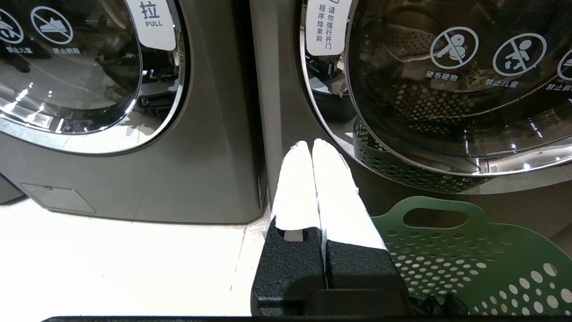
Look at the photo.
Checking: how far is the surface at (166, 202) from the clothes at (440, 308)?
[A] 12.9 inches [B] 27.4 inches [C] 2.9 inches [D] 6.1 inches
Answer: B
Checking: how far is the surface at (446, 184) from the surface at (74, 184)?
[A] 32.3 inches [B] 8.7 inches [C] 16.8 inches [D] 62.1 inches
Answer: A
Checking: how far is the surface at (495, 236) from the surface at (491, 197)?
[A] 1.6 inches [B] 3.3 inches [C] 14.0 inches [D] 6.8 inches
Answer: B
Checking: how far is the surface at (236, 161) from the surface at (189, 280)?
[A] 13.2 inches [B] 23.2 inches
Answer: A
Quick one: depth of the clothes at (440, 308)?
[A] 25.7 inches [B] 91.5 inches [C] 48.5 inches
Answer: A
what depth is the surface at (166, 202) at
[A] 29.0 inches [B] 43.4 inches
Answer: A
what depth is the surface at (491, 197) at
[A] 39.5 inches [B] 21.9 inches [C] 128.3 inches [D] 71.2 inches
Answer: B
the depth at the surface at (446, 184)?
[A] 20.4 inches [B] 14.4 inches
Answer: A
